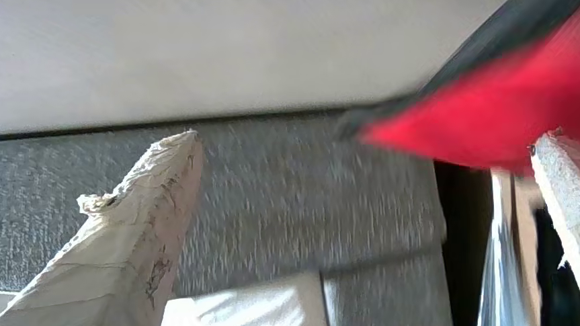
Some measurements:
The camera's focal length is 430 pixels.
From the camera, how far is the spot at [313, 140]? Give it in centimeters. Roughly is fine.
70 cm

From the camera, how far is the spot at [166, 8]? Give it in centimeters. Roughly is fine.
36 cm

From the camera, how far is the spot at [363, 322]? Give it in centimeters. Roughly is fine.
70 cm

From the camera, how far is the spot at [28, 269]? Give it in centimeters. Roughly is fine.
64 cm

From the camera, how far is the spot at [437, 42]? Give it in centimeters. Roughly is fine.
47 cm

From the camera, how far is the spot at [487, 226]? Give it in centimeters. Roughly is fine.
71 cm

